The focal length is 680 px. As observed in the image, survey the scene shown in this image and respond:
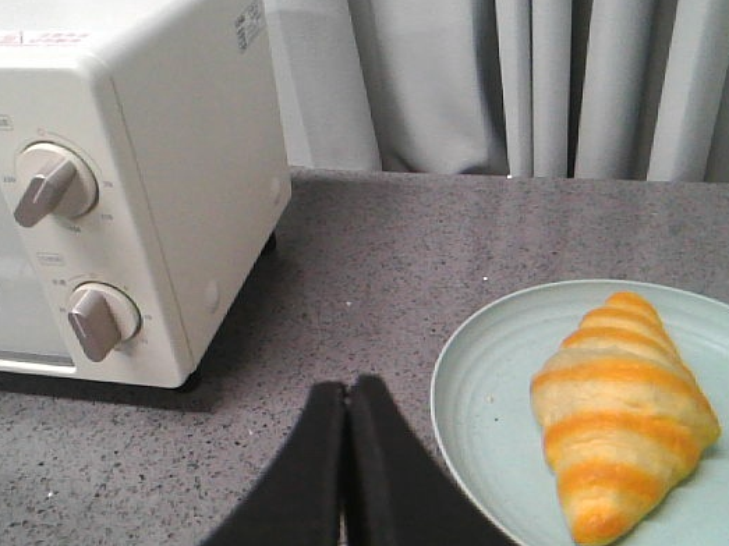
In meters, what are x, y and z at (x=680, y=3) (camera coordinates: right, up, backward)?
(0.224, 0.191, -0.483)

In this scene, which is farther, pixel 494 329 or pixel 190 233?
pixel 494 329

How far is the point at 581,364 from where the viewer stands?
13.08 inches

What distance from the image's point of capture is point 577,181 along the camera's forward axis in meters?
0.565

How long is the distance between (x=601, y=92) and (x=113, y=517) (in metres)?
0.442

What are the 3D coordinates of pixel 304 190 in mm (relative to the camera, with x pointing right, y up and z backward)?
(-52, 72, -589)

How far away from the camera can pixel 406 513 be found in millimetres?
75

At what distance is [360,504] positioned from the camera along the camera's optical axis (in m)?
0.091

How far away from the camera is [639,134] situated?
0.558m

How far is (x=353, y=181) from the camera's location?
1.950 feet

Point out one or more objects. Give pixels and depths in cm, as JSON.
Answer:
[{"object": "bread", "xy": [620, 412], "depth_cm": 30.9}]

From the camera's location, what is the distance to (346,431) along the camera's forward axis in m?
0.095

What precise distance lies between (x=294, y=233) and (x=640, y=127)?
292 mm

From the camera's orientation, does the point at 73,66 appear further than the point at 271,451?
No

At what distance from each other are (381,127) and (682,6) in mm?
248

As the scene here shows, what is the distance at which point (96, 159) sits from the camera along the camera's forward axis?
288 millimetres

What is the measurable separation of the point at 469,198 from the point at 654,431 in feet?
0.938

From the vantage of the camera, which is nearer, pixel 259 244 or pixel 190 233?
pixel 190 233
